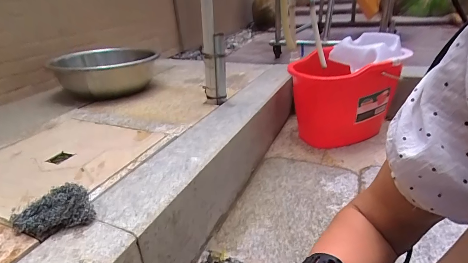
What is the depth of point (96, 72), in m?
0.974
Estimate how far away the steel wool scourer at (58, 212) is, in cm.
42.4
